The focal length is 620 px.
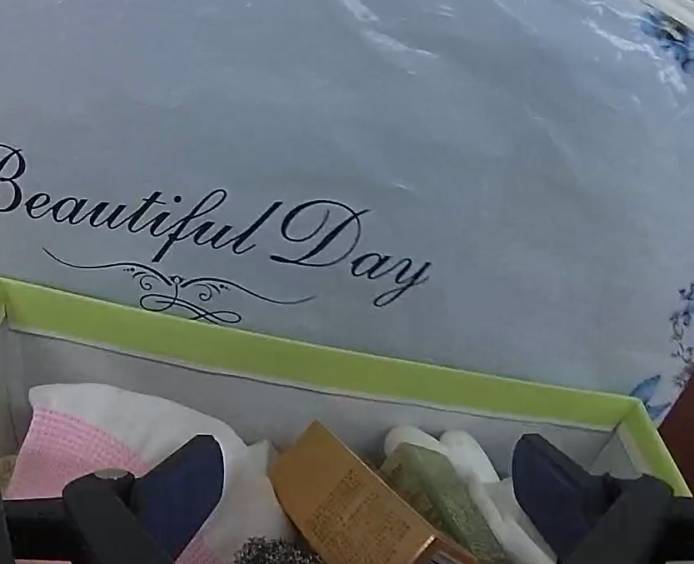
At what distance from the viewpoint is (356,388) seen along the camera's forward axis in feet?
0.774

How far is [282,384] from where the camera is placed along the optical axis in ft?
0.761

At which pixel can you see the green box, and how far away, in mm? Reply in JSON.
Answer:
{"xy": [292, 352], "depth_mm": 226}

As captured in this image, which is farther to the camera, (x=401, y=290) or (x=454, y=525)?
(x=401, y=290)

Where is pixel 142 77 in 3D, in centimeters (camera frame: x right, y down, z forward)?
(-6.2, -6.2, 17.4)

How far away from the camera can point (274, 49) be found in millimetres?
176

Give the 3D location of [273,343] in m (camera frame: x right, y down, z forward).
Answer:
(-0.027, 0.022, 0.224)

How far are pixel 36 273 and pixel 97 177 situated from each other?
0.152ft

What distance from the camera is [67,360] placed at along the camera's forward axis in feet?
0.722

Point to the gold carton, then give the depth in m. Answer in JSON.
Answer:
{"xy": [366, 518], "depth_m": 0.176}

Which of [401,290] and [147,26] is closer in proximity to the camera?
[147,26]

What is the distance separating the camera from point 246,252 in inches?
8.20

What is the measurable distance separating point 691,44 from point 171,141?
0.184m

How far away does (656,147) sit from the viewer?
205mm

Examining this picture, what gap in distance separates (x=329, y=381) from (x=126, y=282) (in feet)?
0.276

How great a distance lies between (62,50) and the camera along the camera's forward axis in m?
0.166

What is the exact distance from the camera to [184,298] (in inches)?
8.54

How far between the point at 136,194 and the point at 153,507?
0.398ft
